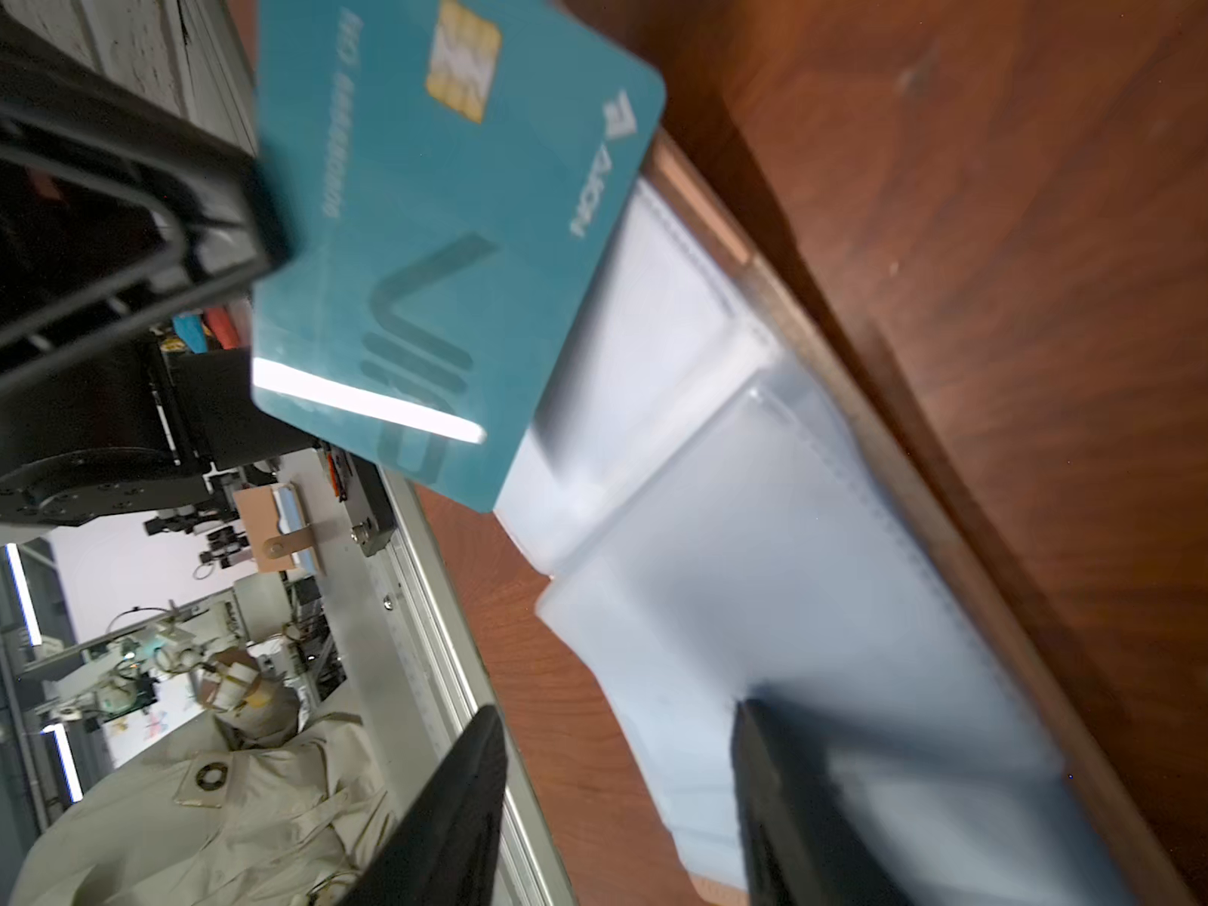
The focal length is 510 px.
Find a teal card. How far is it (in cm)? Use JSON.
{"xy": [456, 127], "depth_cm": 7.5}
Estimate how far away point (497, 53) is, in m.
0.069
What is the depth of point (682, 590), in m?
0.102
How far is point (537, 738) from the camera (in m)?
0.209
